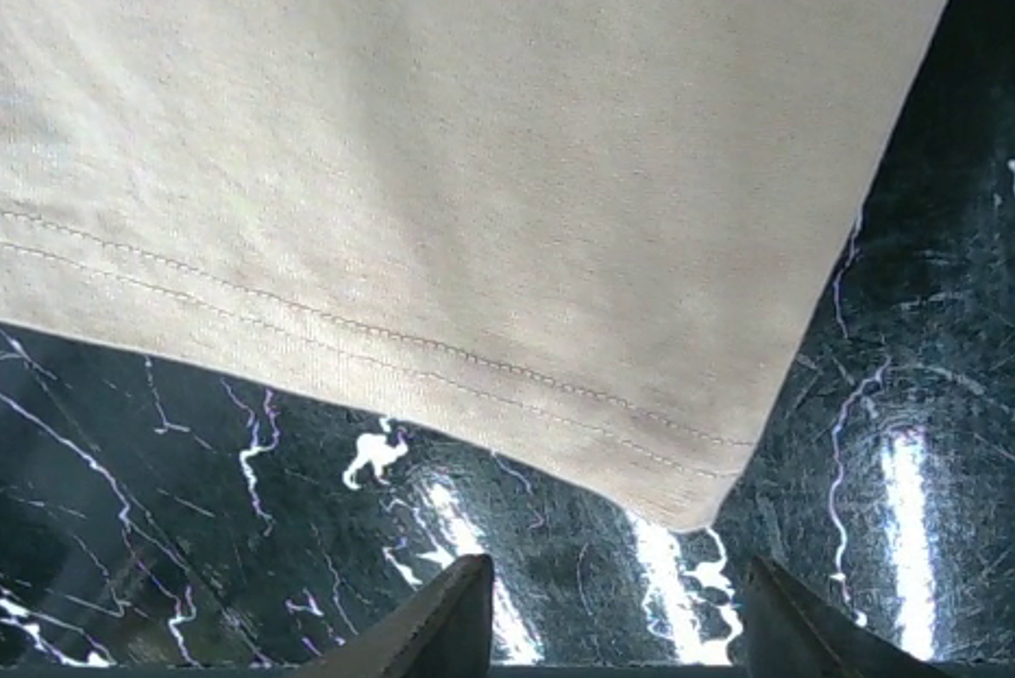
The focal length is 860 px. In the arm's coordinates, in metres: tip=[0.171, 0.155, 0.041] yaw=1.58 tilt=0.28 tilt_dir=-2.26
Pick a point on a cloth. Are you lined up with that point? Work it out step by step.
Cloth: pixel (519, 195)
Spot straight below the gripper: (642, 481)
Offset right in the picture ≈ -0.022 m
Offset up in the picture ≈ 0.054 m
Picture right, in the arm's axes = (cos(yaw), sin(yaw)) = (cos(1.58), sin(1.58)) = (-0.009, 1.000)
Picture up, in the arm's axes = (-sin(yaw), cos(yaw)) = (-1.000, -0.009)
Move = offset right × picture right + offset up × picture up = -0.022 × (-0.009, 1.000) + 0.054 × (-1.000, -0.009) = (-0.054, -0.022) m
New position = tip + move = (0.171, 0.155) + (-0.054, -0.022) = (0.117, 0.133) m
Distance to move = √((-0.054)² + (-0.022)²) = 0.058 m
Lined up (within 0.02 m)? 0.058 ≥ 0.02, so no
